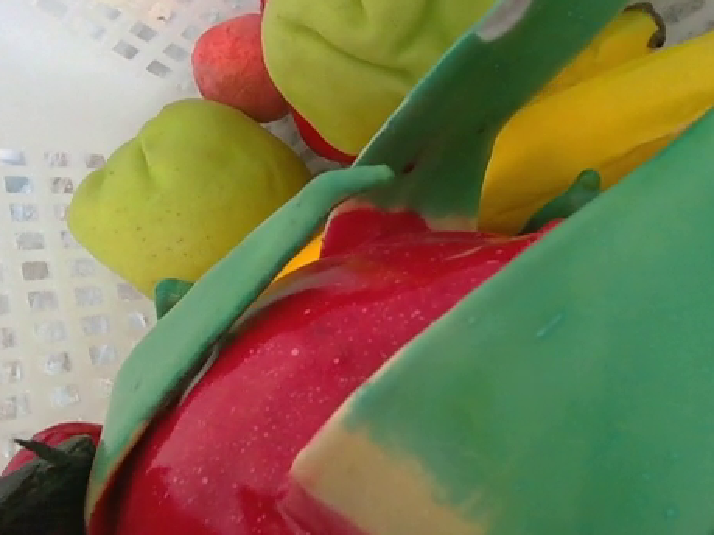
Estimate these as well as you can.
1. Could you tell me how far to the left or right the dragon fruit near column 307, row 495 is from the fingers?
The left/right displacement of the dragon fruit near column 307, row 495 relative to the tool tip is 0.009 meters left.
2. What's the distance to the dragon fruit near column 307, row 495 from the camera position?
The dragon fruit near column 307, row 495 is at a depth of 0.064 meters.
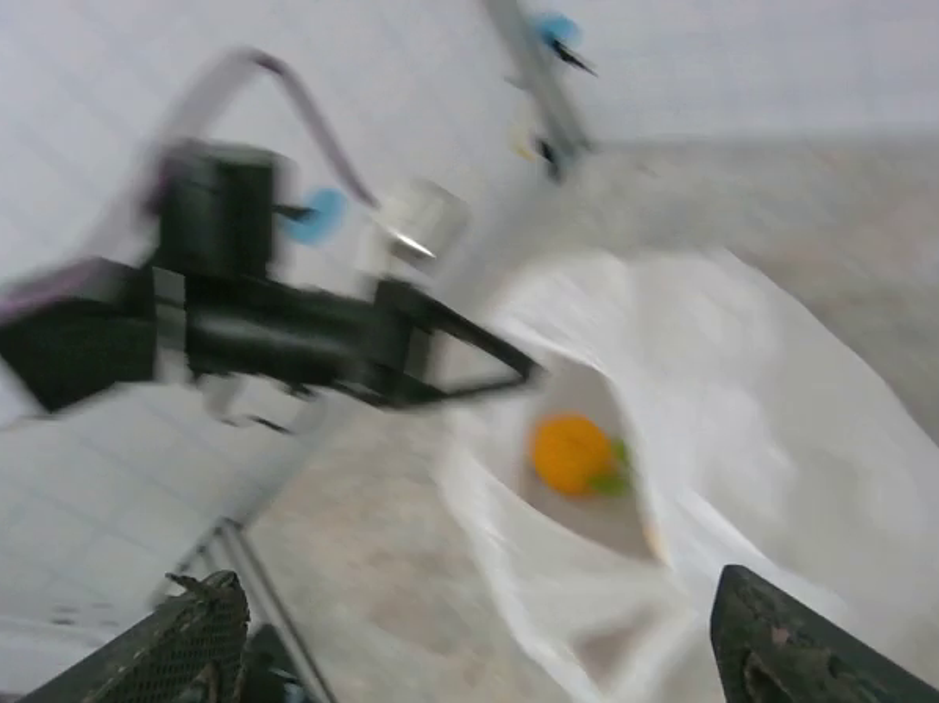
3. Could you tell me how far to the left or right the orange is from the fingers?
The left/right displacement of the orange relative to the tool tip is 0.079 meters right.
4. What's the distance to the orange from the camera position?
The orange is at a depth of 0.486 meters.
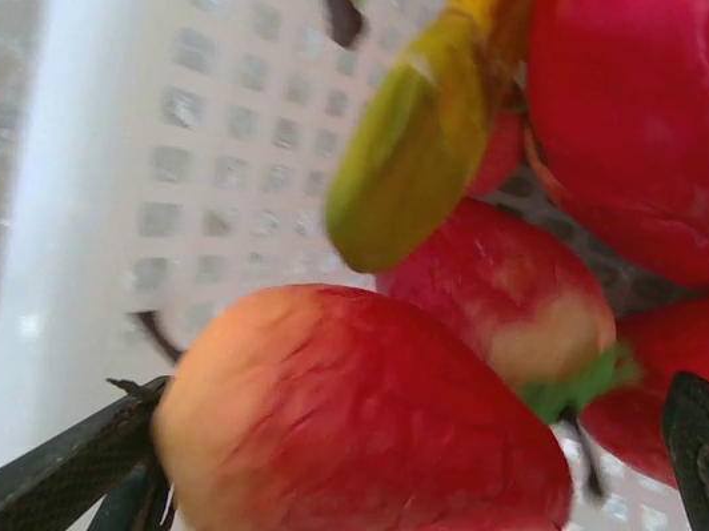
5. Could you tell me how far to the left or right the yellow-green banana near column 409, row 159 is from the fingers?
The left/right displacement of the yellow-green banana near column 409, row 159 relative to the tool tip is 0.003 meters left.
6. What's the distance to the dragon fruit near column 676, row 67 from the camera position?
The dragon fruit near column 676, row 67 is at a depth of 0.052 meters.
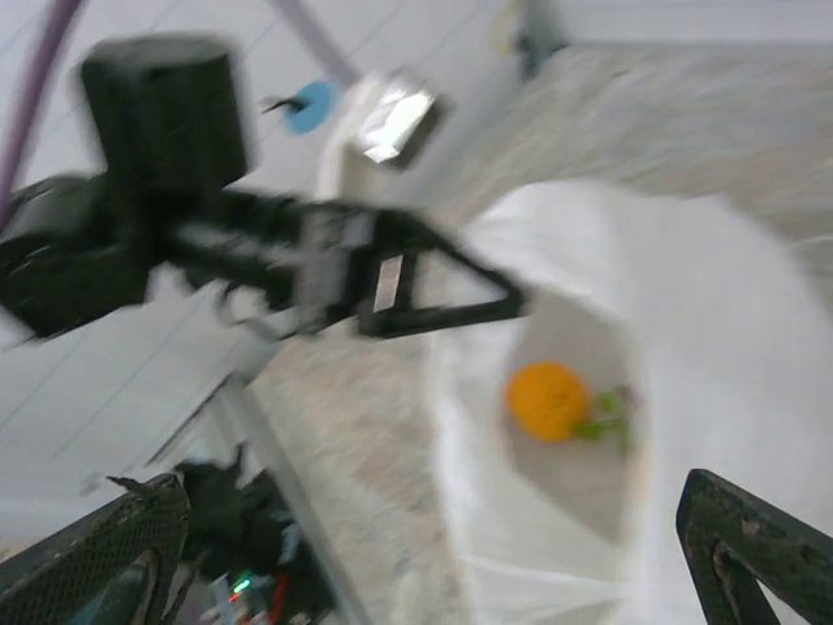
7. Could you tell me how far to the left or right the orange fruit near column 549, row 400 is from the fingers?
The left/right displacement of the orange fruit near column 549, row 400 relative to the tool tip is 0.099 meters right.
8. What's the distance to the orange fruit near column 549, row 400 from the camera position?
The orange fruit near column 549, row 400 is at a depth of 0.415 meters.
